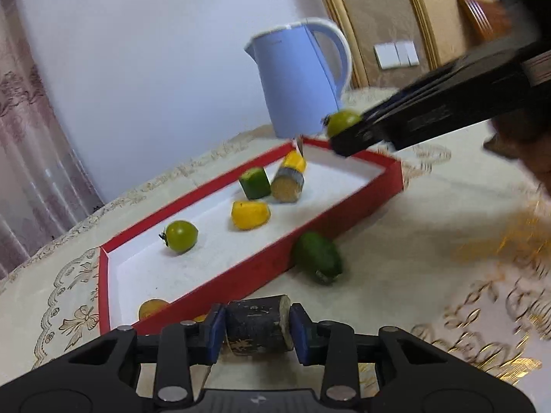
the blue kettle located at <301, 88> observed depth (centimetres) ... 49.0
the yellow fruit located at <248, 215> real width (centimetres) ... 4.1
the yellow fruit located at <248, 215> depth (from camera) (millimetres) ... 295
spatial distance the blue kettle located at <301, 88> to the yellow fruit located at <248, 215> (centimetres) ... 34.1
